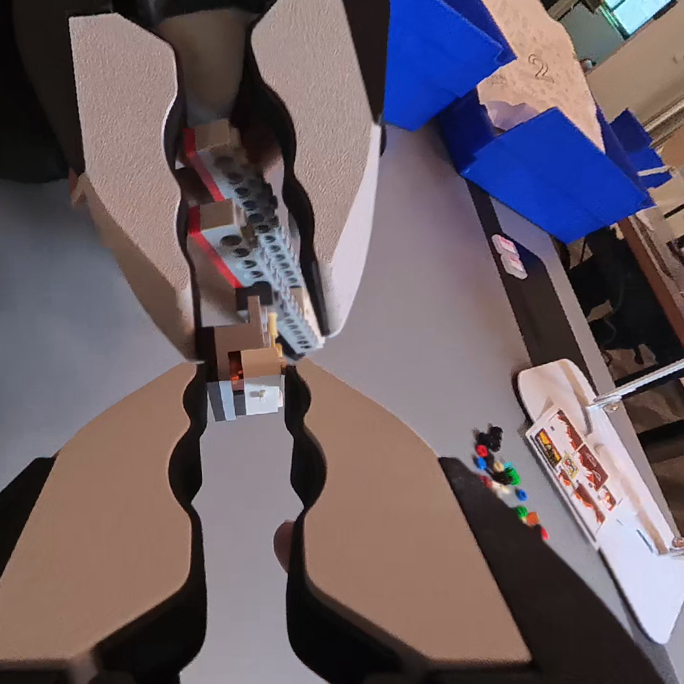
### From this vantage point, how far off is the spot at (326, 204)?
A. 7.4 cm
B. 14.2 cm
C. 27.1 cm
B

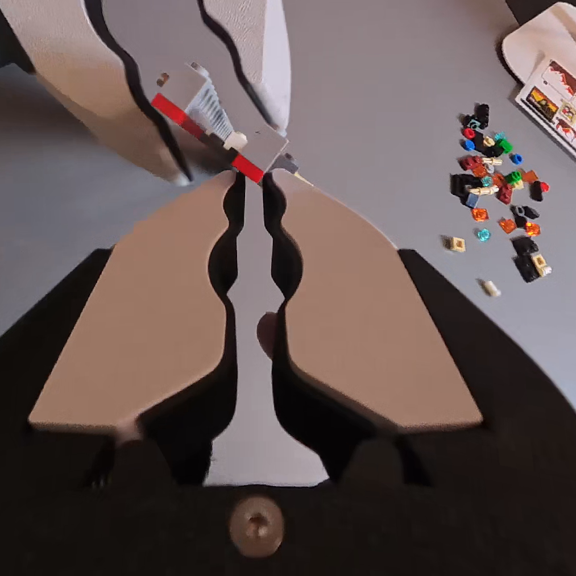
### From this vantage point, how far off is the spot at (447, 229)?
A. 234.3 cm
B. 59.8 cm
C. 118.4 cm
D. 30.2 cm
D

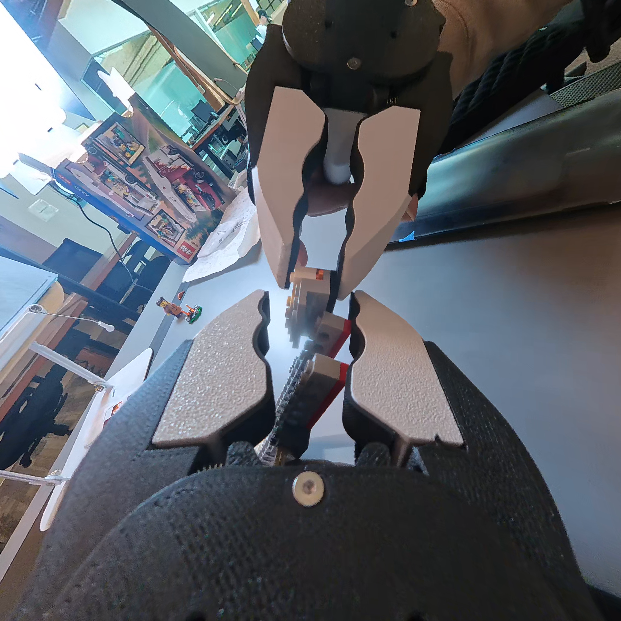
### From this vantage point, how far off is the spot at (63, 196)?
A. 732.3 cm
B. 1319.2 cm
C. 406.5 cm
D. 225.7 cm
C

